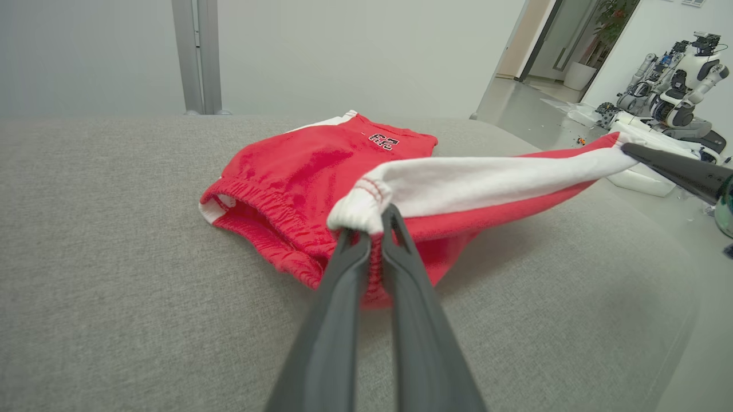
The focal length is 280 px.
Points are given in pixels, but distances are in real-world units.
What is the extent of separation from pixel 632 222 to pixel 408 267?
49.1 centimetres

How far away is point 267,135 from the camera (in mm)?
330

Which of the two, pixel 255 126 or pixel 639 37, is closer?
pixel 255 126

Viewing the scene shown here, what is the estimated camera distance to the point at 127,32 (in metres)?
0.483

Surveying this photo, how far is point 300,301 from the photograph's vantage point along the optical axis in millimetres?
174

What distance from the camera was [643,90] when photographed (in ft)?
9.444

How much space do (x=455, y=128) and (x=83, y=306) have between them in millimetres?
535

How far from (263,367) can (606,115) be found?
4024 millimetres

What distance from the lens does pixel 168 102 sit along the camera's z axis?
0.584 metres

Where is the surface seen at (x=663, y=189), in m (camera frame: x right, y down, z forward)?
(1.851, -0.048, 1.645)

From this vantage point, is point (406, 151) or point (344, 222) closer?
point (344, 222)

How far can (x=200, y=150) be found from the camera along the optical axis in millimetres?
275

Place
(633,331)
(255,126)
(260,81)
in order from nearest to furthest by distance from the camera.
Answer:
1. (633,331)
2. (255,126)
3. (260,81)

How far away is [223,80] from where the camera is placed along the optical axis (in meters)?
0.615

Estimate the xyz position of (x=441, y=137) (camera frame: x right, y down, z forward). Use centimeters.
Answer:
(12.6, -10.0, 46.4)

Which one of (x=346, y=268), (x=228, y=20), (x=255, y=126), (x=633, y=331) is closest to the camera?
(x=346, y=268)

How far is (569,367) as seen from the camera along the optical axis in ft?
0.636

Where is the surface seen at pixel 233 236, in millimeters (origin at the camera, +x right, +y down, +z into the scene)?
(-95, 28, 200)

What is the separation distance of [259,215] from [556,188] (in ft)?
0.647

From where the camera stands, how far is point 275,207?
0.610 feet

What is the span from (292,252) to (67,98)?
2.094ft

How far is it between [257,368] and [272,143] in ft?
0.593

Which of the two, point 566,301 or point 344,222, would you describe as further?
point 566,301
